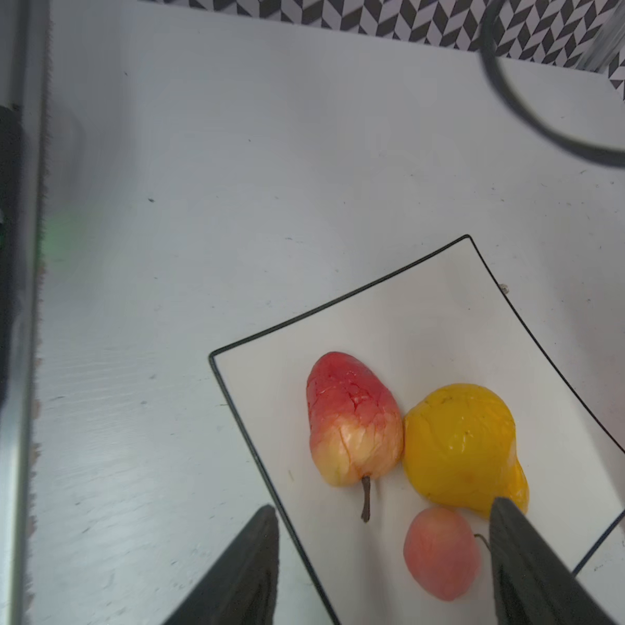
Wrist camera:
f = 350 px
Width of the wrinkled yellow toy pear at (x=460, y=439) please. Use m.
That'd be about 0.063 metres.
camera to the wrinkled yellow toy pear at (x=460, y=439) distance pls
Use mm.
188 millimetres from the camera.
